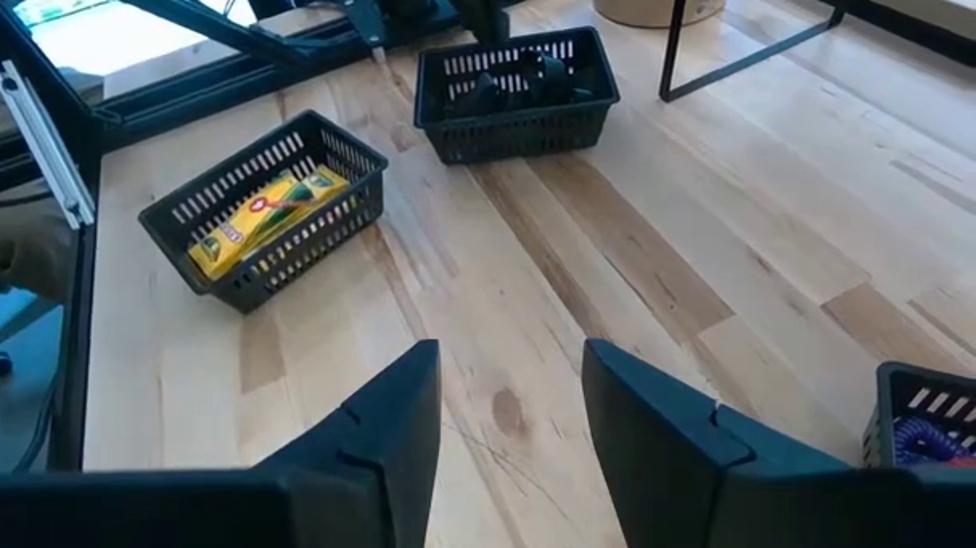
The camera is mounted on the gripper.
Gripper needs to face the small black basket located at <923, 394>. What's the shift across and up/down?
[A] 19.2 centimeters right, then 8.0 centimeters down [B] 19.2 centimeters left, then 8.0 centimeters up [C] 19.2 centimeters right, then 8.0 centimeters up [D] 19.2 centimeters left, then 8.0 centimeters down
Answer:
[A]
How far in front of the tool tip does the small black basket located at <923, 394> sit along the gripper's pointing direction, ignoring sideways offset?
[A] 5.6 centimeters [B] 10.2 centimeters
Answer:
[B]
